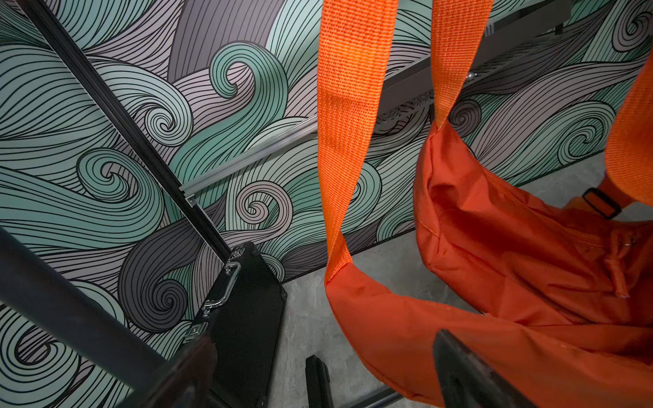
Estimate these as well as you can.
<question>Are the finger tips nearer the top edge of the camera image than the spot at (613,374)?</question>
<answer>yes</answer>
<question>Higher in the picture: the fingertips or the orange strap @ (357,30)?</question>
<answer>the orange strap @ (357,30)</answer>
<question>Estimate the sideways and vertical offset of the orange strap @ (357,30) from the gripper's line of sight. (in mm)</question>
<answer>right 17 mm, up 110 mm</answer>
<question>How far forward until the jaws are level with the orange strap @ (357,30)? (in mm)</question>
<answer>about 74 mm</answer>
